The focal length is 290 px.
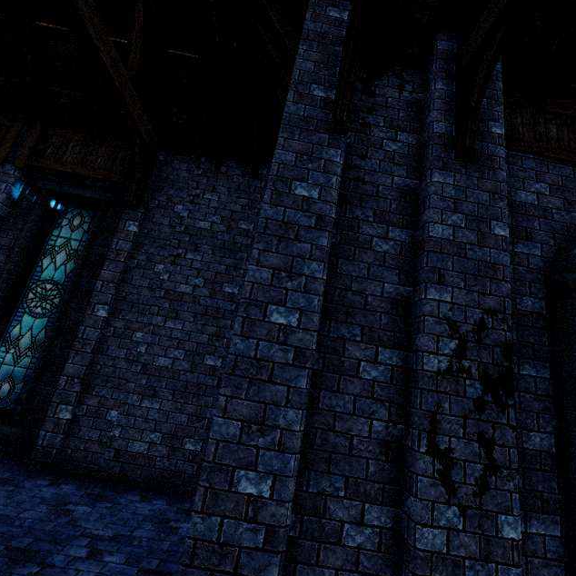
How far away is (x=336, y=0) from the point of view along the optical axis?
4244 mm

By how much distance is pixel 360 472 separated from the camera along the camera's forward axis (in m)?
2.86

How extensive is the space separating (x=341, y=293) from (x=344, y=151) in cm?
198

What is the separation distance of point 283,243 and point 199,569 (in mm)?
2928

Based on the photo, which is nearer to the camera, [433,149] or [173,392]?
[433,149]

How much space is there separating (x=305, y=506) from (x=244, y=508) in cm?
64

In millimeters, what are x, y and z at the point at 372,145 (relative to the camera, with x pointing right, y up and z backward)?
(1140, 1928, -3946)

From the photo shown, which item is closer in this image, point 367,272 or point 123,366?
point 367,272

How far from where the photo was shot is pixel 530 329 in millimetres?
3400

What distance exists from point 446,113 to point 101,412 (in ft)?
24.5

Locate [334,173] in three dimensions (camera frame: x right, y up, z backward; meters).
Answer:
(0.55, 1.36, -3.44)

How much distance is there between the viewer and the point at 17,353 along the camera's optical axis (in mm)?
6058

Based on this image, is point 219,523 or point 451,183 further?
point 451,183

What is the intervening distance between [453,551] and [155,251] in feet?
21.7

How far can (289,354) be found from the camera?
2830 mm

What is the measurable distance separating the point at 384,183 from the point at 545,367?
112 inches

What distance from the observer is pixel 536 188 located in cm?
396

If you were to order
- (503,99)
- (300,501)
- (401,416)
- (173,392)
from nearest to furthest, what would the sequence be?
(300,501) → (401,416) → (503,99) → (173,392)

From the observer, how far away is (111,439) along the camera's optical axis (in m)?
5.39

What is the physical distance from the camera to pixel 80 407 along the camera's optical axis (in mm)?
5487

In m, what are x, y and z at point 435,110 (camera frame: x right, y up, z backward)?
(1.95, 2.34, -3.83)

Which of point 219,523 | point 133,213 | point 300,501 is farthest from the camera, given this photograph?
point 133,213

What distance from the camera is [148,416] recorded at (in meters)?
5.53
